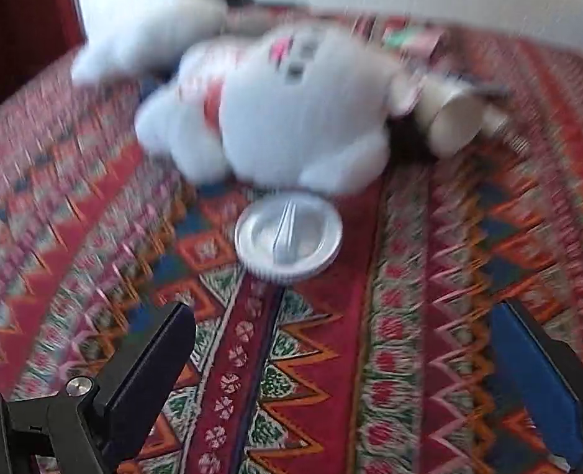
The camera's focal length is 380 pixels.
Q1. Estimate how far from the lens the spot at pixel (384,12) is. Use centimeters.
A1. 63.0

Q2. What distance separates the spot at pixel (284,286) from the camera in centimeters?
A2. 24.5

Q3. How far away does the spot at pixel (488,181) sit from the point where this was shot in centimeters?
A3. 29.0

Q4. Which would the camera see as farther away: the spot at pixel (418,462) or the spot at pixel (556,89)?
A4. spot at pixel (556,89)

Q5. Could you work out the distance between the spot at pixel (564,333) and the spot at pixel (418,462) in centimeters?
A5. 12.5

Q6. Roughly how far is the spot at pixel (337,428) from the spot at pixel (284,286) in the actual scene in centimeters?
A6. 9.7

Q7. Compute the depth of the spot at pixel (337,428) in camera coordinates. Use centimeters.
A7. 18.3

